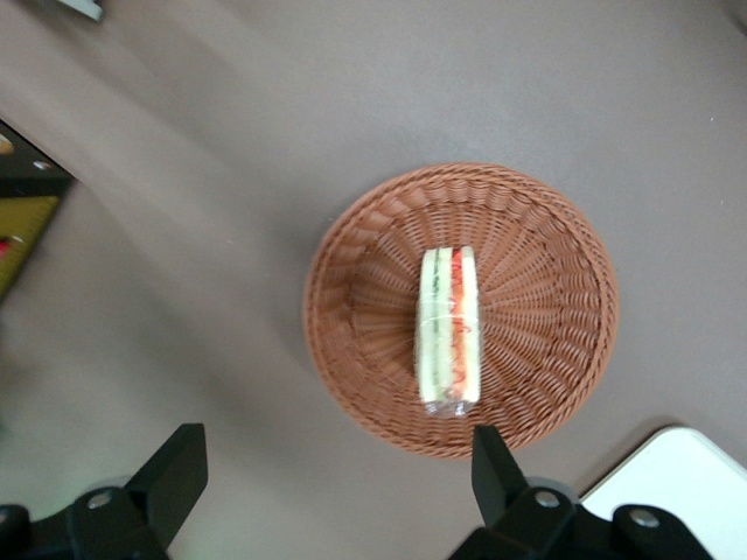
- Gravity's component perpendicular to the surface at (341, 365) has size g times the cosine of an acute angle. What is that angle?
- 56 degrees
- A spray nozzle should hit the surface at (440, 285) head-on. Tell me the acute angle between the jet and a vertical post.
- 46 degrees
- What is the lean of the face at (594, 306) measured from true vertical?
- 28 degrees
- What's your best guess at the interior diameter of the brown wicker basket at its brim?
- 27.3 centimetres
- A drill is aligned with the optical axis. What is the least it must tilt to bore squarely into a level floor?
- 14 degrees
